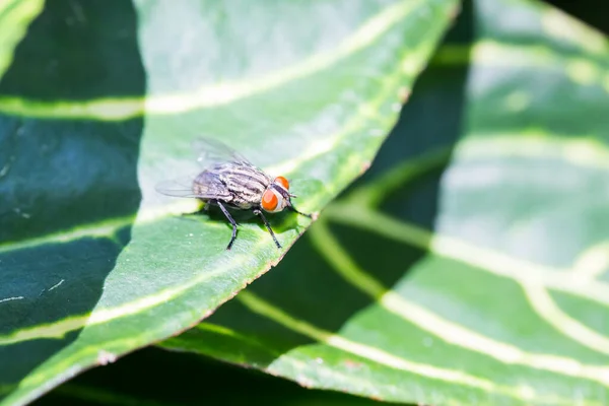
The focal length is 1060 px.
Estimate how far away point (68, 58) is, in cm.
7.4
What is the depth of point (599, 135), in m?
0.091
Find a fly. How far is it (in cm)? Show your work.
Location: (233, 185)
Opposite edges: (160, 183), (309, 215)
Size in the image = sqrt((309 - 160)^2 + (215 - 183)^2) = 152 px
Physical size ≈ 1.1 cm
Depth = focal length * physical size / size in the image = 1060 * 1.1 / 152 = 7.7 cm
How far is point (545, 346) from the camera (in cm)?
7.9
